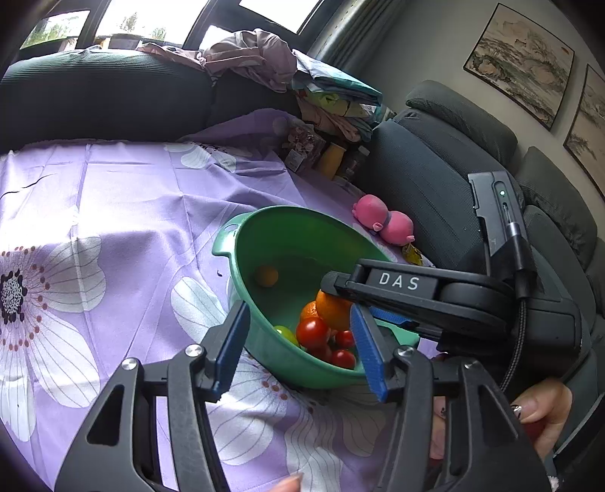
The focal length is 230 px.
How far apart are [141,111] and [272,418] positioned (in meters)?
0.582

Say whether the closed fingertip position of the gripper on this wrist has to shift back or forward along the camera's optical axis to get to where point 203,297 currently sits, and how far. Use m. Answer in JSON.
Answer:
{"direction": "forward", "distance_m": 0.057}

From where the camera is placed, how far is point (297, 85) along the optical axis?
561 millimetres

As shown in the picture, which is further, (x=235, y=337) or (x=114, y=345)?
(x=114, y=345)

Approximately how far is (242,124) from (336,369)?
0.568 m

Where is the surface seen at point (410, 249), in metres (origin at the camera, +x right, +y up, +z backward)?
(0.306, -0.003, -0.615)

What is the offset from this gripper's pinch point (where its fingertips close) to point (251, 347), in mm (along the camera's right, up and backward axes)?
(-40, -43, -38)

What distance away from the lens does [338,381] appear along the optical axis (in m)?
0.143

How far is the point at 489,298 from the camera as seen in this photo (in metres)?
0.064

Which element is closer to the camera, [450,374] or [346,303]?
[450,374]

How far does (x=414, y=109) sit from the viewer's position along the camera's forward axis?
83.9cm

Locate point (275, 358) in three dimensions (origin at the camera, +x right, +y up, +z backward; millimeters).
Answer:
(-20, -78, -150)

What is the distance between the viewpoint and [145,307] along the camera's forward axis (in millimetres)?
166

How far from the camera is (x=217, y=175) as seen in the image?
1.226ft

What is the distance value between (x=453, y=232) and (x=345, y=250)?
508 mm

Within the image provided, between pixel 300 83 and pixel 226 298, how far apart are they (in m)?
0.631

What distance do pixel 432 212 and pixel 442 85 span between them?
726 mm

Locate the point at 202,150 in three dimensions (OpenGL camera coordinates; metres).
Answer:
(-0.204, 0.199, -0.413)

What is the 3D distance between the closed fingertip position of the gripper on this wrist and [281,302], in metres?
0.126

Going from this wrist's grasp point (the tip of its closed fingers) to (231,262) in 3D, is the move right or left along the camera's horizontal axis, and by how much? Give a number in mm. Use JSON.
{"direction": "left", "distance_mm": 50}

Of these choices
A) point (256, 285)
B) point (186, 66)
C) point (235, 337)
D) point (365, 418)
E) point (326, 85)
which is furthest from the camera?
point (326, 85)

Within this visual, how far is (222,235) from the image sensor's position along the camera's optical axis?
0.186m

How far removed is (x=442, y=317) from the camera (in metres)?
0.079

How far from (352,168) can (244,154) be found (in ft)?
1.238

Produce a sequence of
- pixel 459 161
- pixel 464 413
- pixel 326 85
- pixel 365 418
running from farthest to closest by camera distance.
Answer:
pixel 459 161
pixel 326 85
pixel 365 418
pixel 464 413

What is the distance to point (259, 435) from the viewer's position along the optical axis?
0.369 feet
